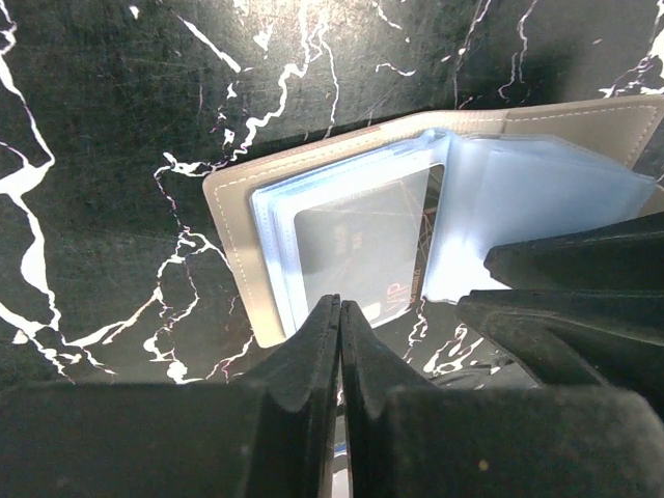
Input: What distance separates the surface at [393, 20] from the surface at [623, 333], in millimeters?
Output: 105 millimeters
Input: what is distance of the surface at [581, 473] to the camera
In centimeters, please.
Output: 2.9 centimeters
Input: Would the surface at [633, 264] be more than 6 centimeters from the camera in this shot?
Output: yep
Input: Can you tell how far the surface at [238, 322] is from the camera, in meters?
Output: 0.197 meters
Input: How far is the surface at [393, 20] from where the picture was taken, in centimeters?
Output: 12.1 centimeters
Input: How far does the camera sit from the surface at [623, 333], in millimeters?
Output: 117 millimeters
